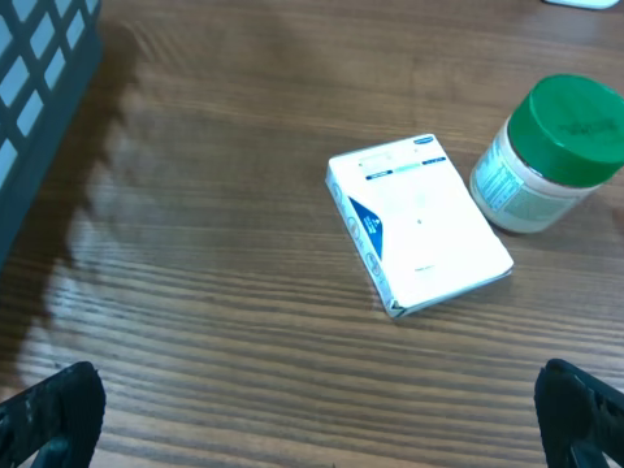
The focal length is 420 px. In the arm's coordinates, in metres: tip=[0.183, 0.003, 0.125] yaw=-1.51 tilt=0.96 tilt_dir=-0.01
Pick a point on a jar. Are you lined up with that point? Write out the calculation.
Jar: at (571, 135)
Going straight down, the gripper lands at: (290, 428)
Offset right in the image ~ 0.141 m
Offset up in the image ~ 0.141 m
Image right, in the arm's axes = (cos(yaw), sin(yaw)) = (cos(-1.51), sin(-1.51)) = (0.061, -0.998)
Image up, in the arm's axes = (-sin(yaw), cos(yaw)) = (0.998, 0.061)
Move = offset right * image right + offset up * image up = 0.141 * (0.061, -0.998) + 0.141 * (0.998, 0.061) = (0.149, -0.132) m
New position = tip + move = (0.183, 0.003) + (0.149, -0.132) = (0.332, -0.129) m
Length of the move = sqrt(0.149**2 + (-0.132)**2) = 0.199 m
Lined up (within 0.02 m)? 0.199 >= 0.02, so no
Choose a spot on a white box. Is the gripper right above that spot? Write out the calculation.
White box: at (432, 251)
Going straight down, the gripper lands at: (290, 428)
Offset right in the image ~ 0.079 m
Offset up in the image ~ 0.097 m
Image right, in the arm's axes = (cos(yaw), sin(yaw)) = (cos(-1.51), sin(-1.51)) = (0.061, -0.998)
Image up, in the arm's axes = (-sin(yaw), cos(yaw)) = (0.998, 0.061)
Move = offset right * image right + offset up * image up = 0.079 * (0.061, -0.998) + 0.097 * (0.998, 0.061) = (0.102, -0.073) m
New position = tip + move = (0.183, 0.003) + (0.102, -0.073) = (0.285, -0.070) m
Length of the move = sqrt(0.102**2 + (-0.073)**2) = 0.125 m
Lined up (within 0.02 m)? 0.125 >= 0.02, so no
